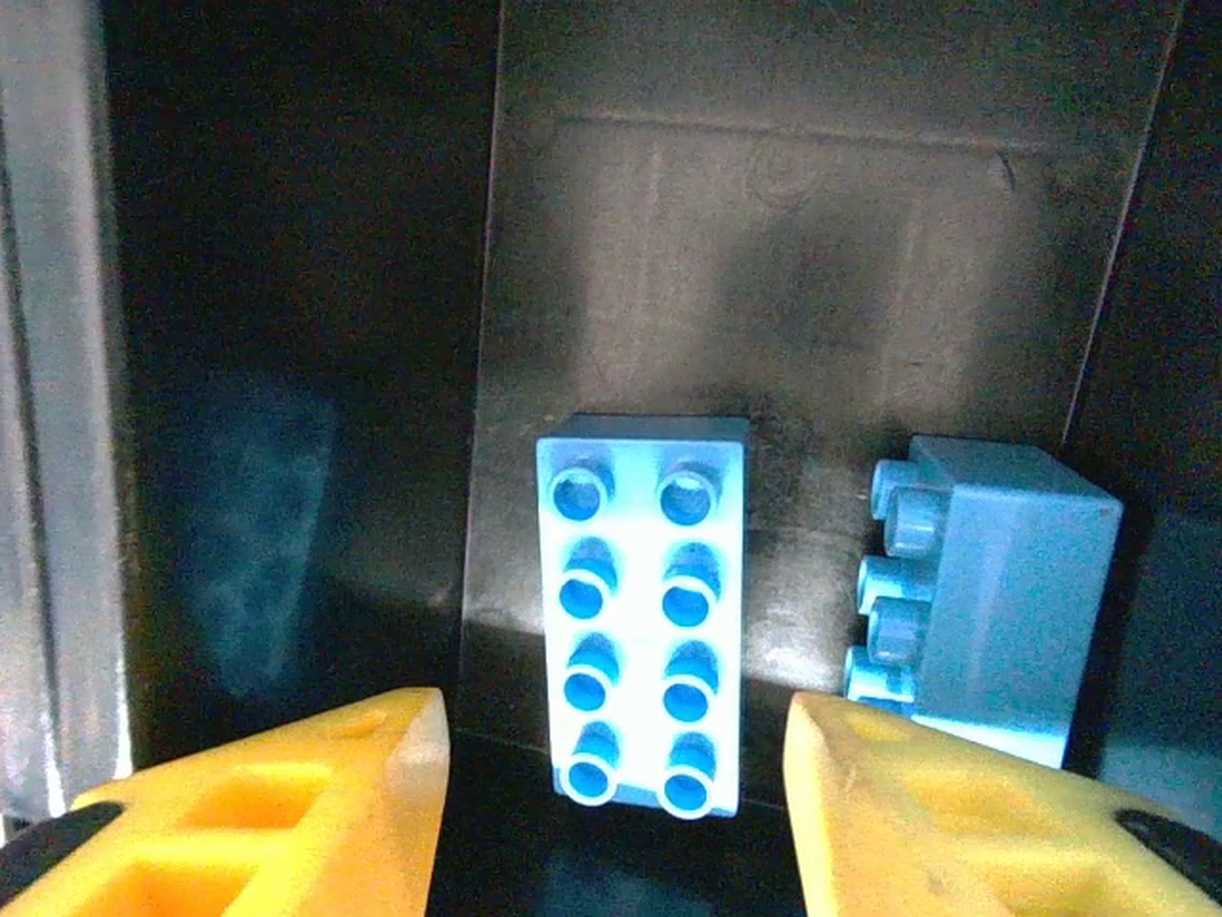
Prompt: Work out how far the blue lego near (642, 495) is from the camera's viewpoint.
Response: 11.0cm, roughly.

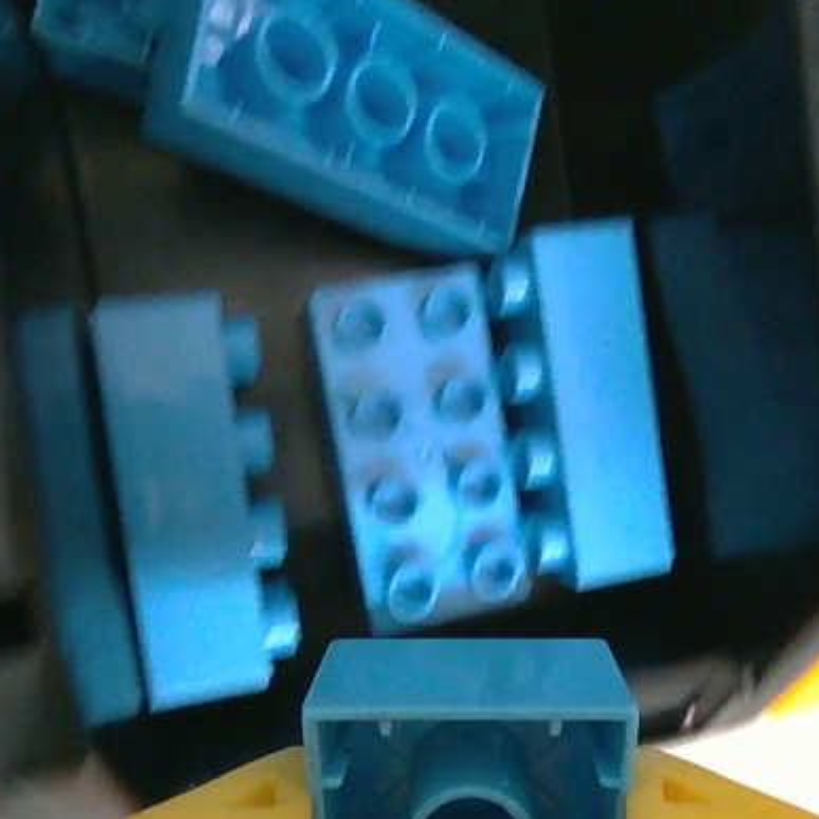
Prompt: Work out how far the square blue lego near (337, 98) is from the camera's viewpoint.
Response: 13.2cm, roughly.

